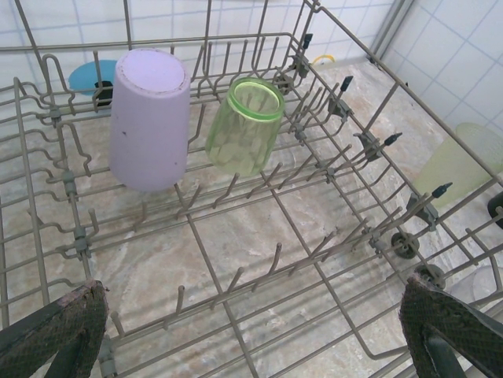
**If you nudge a selection box from the lavender cup to the tumbler on this image using arrow keys, do you press left or right?**
right

**Poking the lavender cup so it moves toward the image's vertical centre line: right or left side?**
left

